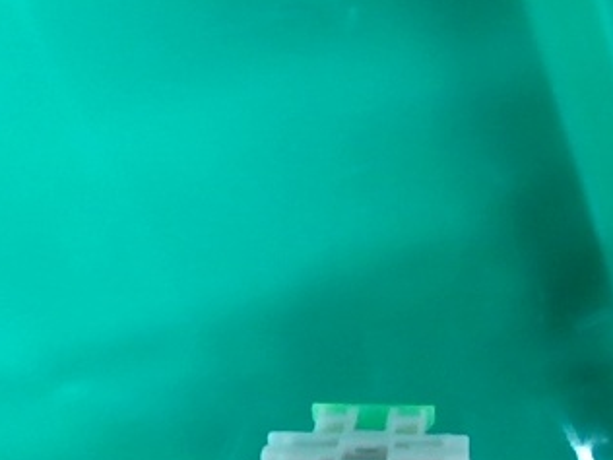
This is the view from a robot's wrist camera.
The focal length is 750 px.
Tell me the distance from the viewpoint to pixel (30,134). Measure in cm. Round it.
It's 18 centimeters away.
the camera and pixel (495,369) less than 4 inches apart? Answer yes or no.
No.
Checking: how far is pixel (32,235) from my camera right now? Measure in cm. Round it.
19 centimeters from the camera.
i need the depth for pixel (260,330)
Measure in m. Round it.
0.19 meters, roughly.
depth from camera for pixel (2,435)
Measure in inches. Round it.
9 inches, roughly.
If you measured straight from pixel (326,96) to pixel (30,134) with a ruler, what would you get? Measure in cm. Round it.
Straight line: 7 centimeters.
